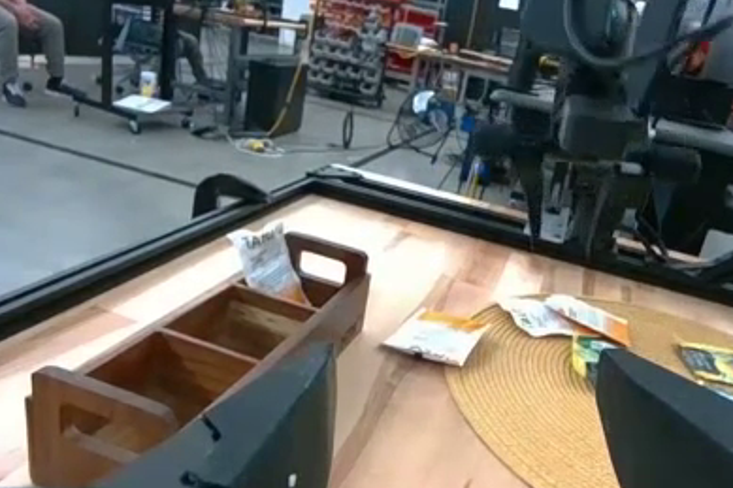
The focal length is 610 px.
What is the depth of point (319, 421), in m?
0.089
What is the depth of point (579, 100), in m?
0.454
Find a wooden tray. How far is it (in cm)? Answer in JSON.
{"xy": [106, 409], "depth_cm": 28.8}
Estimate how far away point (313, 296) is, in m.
0.515
